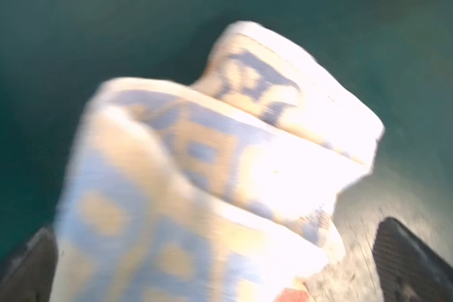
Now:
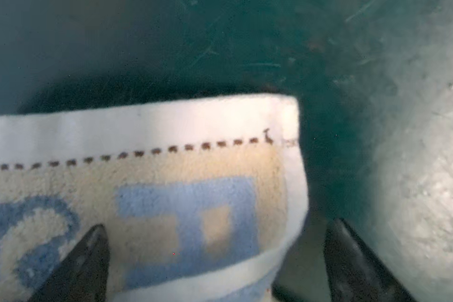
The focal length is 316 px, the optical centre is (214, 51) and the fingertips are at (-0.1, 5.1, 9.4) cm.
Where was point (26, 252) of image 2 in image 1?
[276, 100]
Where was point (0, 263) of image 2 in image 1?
[264, 96]
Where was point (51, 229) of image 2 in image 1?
[295, 98]
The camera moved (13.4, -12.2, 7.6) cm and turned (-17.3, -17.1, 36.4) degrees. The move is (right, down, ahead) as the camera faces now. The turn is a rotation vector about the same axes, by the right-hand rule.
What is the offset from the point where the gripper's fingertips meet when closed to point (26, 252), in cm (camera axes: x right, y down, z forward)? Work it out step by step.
Match in image 1: (276, 100)
Lens distortion: small
Without the rotation = (276, 100) rotated by (17.3, 17.1, -36.4) degrees = (368, -76)
Shift in x = 368 − 26 = 342 px
Pixels from centre = 368 − 214 = 154 px
Depth = (focal length × move right − pixels from centre × move ahead) ÷ shift = (316 × 13.4 − 154 × 7.6) ÷ 342 = (4234.4 − 1170.4) ÷ 342 = 3064 ÷ 342 = 9.0 cm
Right of the camera ≈ -5.3 cm
Down from the camera ≈ 5.3 cm
Offset = (right, down, depth) − fingertips = (-5.3, 5.3, 9.0) − (-0.1, 5.1, 9.4) = (-5.2, 0.2, -0.4) cm
Between the fingers? no
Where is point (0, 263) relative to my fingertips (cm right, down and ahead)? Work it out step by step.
Match in image 1: (264, 96)
Lens distortion: small
Without the rotation = (264, 96) rotated by (17.3, 17.1, -36.4) degrees = (353, -70)
Shift in x = 353 − 0 = 353 px
Pixels from centre = 353 − 214 = 139 px
Depth = (focal length × move right − pixels from centre × move ahead) ÷ shift = (316 × 13.4 − 139 × 7.6) ÷ 353 = (4234.4 − 1056.4) ÷ 353 = 3178 ÷ 353 = 9.0 cm
Right of the camera ≈ -6.1 cm
Down from the camera ≈ 5.6 cm
Offset = (right, down, depth) − fingertips = (-6.1, 5.6, 9.0) − (-0.1, 5.1, 9.4) = (-6.0, 0.5, -0.4) cm
Between the fingers? no
